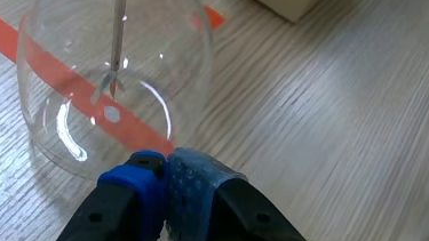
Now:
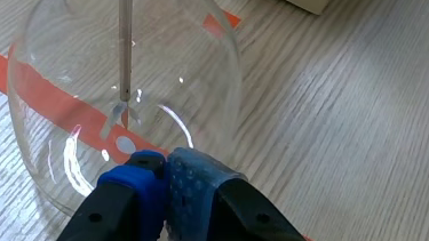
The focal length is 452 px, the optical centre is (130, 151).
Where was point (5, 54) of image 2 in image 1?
[14, 25]
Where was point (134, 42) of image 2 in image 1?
[125, 17]
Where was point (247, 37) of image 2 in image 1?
[229, 35]
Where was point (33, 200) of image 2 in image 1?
[27, 151]
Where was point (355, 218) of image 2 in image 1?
[300, 195]
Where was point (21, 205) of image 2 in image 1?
[16, 154]
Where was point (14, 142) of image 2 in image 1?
[15, 101]
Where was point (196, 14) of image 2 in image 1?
[177, 1]
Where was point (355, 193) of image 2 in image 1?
[303, 175]
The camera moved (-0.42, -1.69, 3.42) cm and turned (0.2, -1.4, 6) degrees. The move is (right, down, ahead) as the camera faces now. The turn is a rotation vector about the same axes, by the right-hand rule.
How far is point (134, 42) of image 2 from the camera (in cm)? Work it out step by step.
In image 1: (125, 17)
Lens distortion: small
With the camera's turn undone = (125, 17) rotated by (-0.2, 1.4, -6) degrees = (122, 19)
Shift in y = 19 − 42 = -23 px
Pixels from centre = 19 − 151 = -132 px
Depth = (focal length × move down − pixels from centre × move ahead) ÷ shift = (452 × (-1.69) − (-132) × 3.42) ÷ (-23) = (-763.88 − (-451.44)) ÷ (-23) = -312.44 ÷ (-23) = 13.6 cm
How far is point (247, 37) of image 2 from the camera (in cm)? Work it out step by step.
In image 1: (229, 35)
Lens distortion: small
With the camera's turn undone = (229, 35) rotated by (-0.2, 1.4, -6) degrees = (228, 26)
Shift in x = 228 − 247 = -19 px
Pixels from centre = 228 − 130 = 98 px
Depth = (focal length × move right − pixels from centre × move ahead) ÷ shift = (452 × (-0.42) − 98 × 3.42) ÷ (-19) = (-189.84 − 335.16) ÷ (-19) = -525 ÷ (-19) = 27.6 cm
